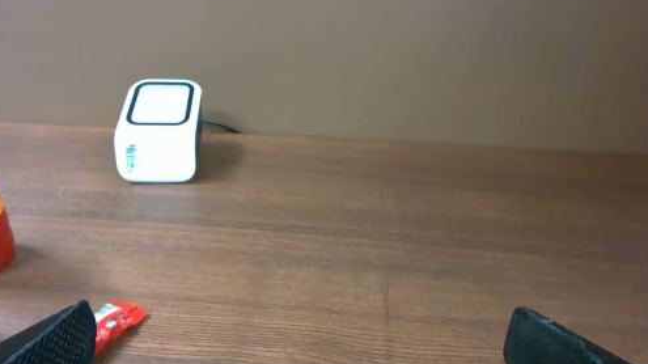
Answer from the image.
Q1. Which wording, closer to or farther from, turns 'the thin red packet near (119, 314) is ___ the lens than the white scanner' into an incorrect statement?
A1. Farther from.

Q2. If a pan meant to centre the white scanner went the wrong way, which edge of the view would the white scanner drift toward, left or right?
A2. Left.

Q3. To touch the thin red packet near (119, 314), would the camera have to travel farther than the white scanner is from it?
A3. No.

